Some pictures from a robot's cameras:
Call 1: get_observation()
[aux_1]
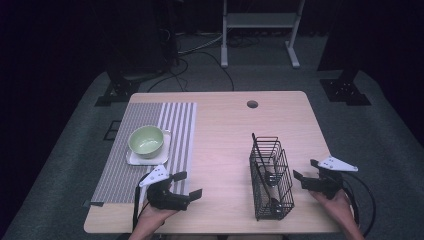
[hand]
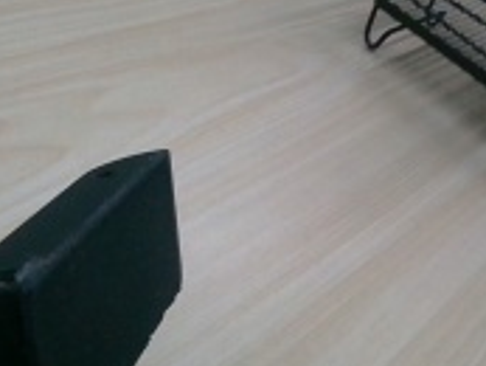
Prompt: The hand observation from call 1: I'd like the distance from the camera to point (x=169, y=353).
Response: The z-distance from the camera to point (x=169, y=353) is 182mm.

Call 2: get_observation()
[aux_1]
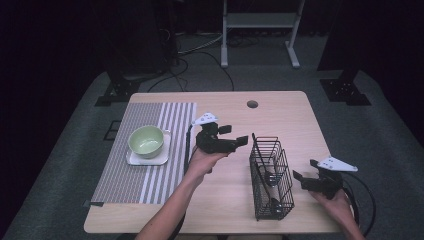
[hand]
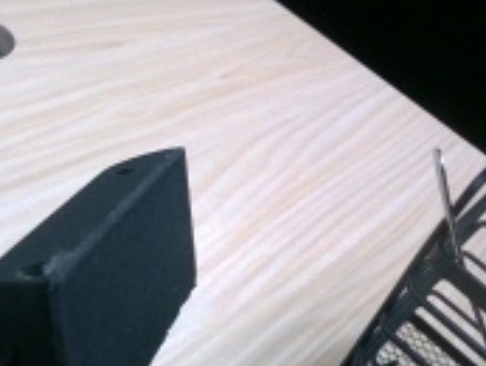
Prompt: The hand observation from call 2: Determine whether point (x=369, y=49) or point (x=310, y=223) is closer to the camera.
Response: Of point (x=369, y=49) and point (x=310, y=223), the shallower in depth is point (x=310, y=223).

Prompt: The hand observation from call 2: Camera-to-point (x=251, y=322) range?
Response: The scene depth at point (x=251, y=322) is 284mm.

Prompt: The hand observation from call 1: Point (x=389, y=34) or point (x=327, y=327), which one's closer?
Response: The nearer to the camera, of point (x=327, y=327) and point (x=389, y=34), is point (x=327, y=327).

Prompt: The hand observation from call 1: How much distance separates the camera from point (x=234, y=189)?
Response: Point (x=234, y=189) sits 229mm from the camera.

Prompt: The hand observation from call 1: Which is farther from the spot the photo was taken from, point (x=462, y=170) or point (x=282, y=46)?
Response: Between point (x=462, y=170) and point (x=282, y=46), the object deeper in the scene is point (x=282, y=46).

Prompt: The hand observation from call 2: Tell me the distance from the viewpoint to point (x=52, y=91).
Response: The camera sees point (x=52, y=91) at a depth of 365mm.

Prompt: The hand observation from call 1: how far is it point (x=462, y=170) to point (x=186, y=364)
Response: From point (x=462, y=170) to point (x=186, y=364) it is 149mm.

